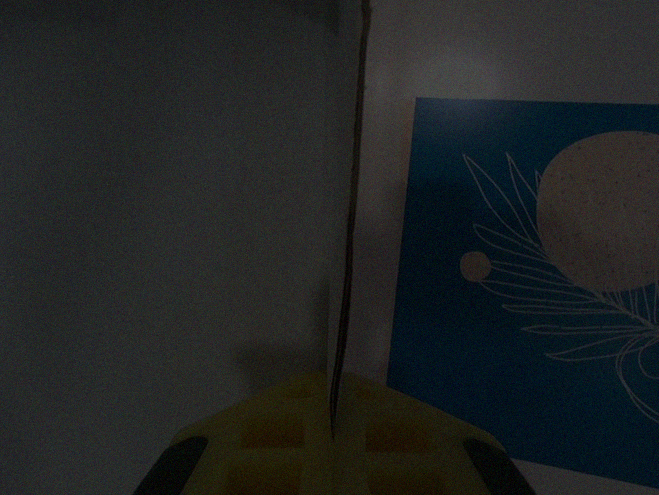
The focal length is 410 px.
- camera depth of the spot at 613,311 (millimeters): 447
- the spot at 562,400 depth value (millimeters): 469
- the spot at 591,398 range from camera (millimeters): 462
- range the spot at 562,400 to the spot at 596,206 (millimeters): 226
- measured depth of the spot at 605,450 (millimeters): 464
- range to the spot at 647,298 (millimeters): 438
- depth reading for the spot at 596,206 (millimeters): 440
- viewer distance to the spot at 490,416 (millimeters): 489
